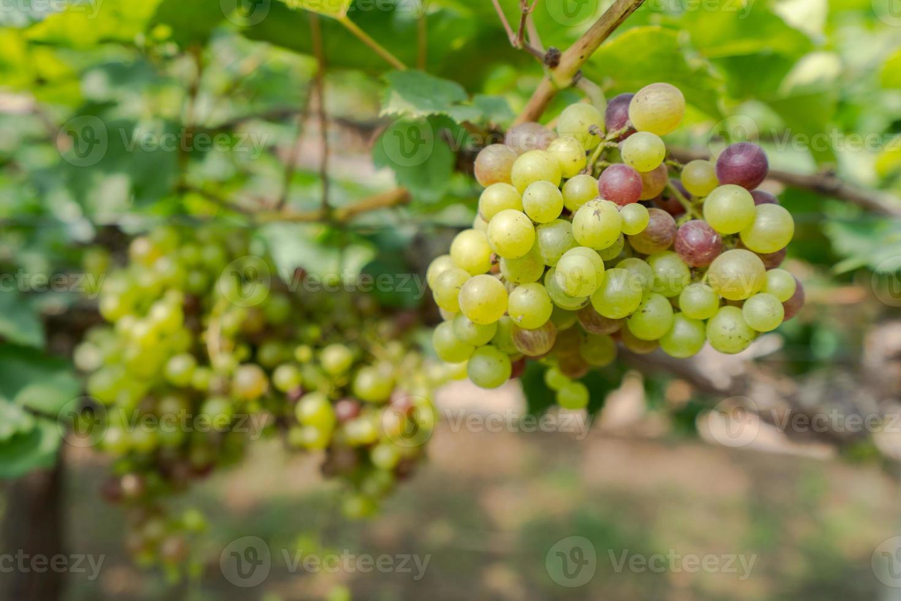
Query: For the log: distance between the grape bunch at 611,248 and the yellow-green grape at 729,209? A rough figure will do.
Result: around 4cm
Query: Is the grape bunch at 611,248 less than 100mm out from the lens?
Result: no
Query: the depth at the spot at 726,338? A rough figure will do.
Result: around 29cm
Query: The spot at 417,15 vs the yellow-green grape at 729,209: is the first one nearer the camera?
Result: no
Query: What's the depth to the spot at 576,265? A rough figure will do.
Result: around 27cm
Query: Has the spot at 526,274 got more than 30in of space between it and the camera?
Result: no
